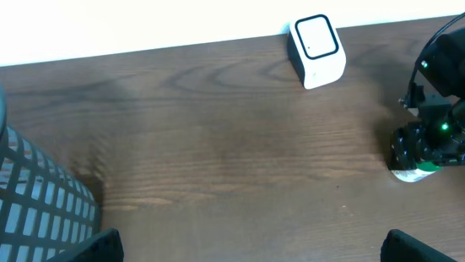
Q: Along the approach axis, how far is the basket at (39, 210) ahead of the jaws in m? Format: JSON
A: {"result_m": 0.158}
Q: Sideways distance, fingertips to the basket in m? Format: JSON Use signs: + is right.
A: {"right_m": -0.223}
